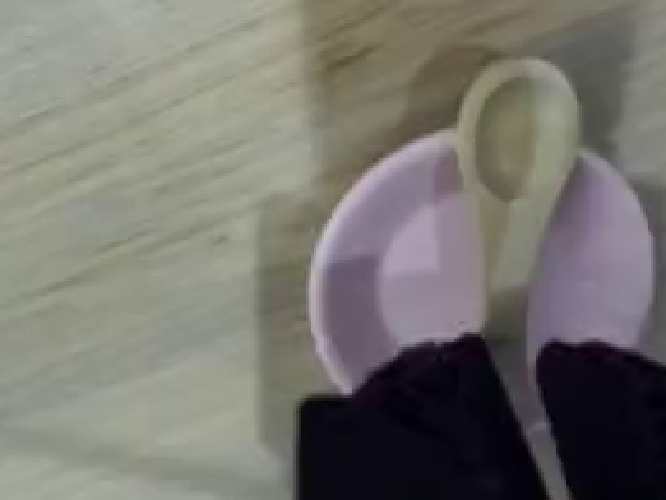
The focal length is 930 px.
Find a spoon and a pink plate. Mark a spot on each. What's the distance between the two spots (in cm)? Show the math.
Spoon: at (519, 139), depth ≈ 19.9 cm
Pink plate: at (394, 261), depth ≈ 21.6 cm
Offset in the image plane ≈ 3.6 cm
Depth offset = 21.6 - 19.9 = 1.7 cm
Total distance = √(offset in the image plane² + depth offset²) = √(3.6² + 1.7²) = 4.0 cm
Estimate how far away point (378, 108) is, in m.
0.206
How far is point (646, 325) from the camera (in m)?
0.230
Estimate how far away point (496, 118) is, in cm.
19.8
